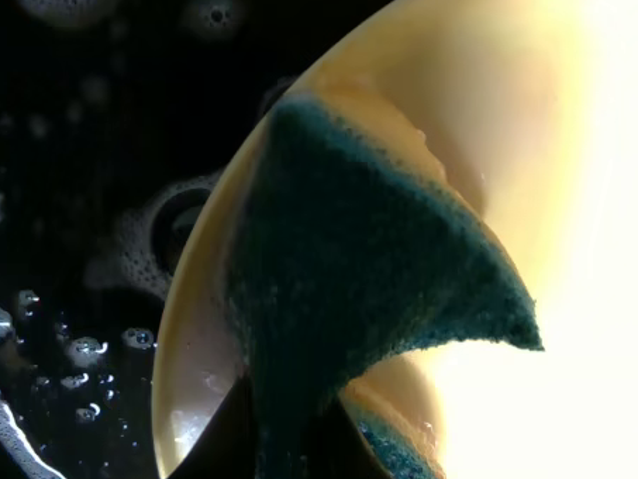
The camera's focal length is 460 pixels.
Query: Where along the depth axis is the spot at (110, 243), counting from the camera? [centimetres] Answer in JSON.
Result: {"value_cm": 8.7}
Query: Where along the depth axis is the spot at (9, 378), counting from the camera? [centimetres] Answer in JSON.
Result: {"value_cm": 8.9}
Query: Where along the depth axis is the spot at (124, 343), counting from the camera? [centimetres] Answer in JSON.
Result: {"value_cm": 9.4}
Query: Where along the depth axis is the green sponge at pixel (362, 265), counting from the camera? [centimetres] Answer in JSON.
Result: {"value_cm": 8.5}
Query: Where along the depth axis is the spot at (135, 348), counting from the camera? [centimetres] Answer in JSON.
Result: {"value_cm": 9.5}
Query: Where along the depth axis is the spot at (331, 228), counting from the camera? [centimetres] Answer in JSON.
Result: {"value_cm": 8.4}
